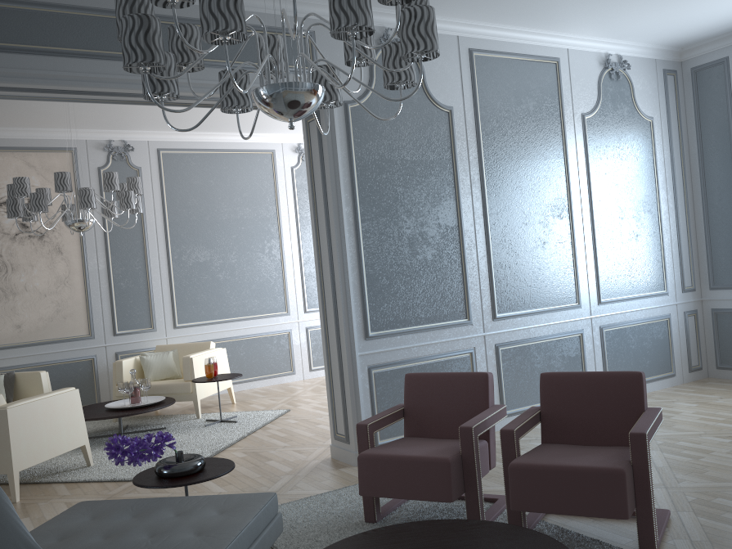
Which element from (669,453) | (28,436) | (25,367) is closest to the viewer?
(669,453)

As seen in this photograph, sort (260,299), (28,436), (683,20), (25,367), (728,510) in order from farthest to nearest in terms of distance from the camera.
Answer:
(260,299) → (25,367) → (683,20) → (28,436) → (728,510)

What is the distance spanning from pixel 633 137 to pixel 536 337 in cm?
187

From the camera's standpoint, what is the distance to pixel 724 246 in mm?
5813

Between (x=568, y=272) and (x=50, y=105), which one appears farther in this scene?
(x=50, y=105)

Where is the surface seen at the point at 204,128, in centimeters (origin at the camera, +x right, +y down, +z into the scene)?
(-164, -148, 741)

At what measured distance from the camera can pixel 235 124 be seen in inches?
291

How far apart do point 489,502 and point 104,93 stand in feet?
9.19

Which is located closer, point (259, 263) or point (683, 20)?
point (683, 20)

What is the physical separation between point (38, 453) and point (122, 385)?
1.42m

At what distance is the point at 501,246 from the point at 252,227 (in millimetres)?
3695

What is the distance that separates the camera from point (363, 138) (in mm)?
4423

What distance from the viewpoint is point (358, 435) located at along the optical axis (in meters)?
3.30

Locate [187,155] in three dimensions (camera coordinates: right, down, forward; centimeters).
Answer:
(-185, -123, 759)

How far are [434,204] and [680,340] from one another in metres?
2.64

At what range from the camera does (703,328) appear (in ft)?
19.8

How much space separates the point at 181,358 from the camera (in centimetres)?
694

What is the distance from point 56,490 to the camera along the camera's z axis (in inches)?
175

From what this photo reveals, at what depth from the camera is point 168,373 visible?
6.76 meters

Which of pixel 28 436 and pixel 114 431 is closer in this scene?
pixel 28 436

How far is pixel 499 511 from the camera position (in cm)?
323

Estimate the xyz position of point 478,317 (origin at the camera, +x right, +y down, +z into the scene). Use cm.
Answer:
(75, 29, 481)

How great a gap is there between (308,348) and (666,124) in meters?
4.39
